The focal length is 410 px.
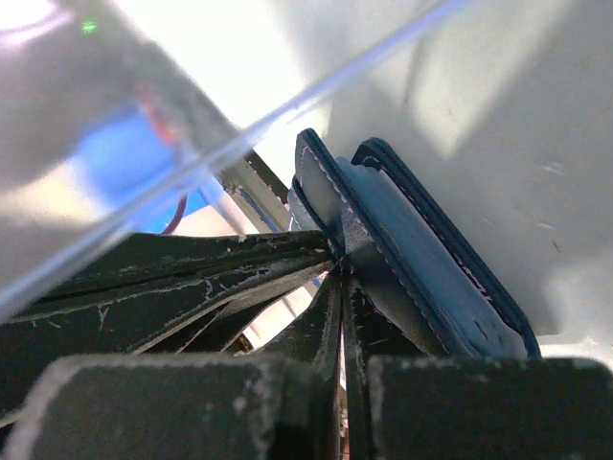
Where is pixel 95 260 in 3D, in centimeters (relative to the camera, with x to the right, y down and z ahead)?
(-4.8, 0.7, 9.9)

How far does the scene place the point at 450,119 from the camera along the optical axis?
72 millimetres

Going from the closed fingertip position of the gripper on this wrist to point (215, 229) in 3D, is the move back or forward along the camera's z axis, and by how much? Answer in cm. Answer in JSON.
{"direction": "forward", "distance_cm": 34.3}

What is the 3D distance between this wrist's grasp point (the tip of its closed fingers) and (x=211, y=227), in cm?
36.8

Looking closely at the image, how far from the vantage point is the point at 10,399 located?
3.09 inches

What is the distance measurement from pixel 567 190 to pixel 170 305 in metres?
0.088

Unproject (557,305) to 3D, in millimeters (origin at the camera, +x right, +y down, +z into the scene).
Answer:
(50, 15, 78)

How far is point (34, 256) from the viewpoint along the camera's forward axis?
93 mm

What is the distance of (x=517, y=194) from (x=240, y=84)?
0.123 meters

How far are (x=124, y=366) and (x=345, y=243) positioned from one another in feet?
0.278

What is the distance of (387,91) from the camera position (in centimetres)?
8.4

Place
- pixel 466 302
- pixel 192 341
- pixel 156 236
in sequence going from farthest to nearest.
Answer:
1. pixel 192 341
2. pixel 156 236
3. pixel 466 302

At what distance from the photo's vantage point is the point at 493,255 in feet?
0.284

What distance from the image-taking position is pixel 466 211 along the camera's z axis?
0.279 ft

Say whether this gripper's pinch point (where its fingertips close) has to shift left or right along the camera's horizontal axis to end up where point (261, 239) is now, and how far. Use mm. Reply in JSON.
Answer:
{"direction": "left", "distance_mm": 27}

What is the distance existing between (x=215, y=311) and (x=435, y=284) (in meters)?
0.063

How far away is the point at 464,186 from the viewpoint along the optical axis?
0.266 ft

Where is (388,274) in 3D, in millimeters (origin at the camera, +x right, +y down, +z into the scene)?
(19, 10, 96)

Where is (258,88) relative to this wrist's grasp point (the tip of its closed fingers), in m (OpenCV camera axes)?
(-0.031, -0.068, 0.000)

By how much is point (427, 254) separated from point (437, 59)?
4.3cm

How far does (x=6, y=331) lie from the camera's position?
0.274ft

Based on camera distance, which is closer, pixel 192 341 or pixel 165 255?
pixel 165 255

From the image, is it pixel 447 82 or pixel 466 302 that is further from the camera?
pixel 466 302

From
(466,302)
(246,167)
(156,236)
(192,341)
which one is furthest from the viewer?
(246,167)

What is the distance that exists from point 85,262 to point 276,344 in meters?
0.049

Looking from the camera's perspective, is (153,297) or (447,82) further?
(153,297)

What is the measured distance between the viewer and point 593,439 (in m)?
0.028
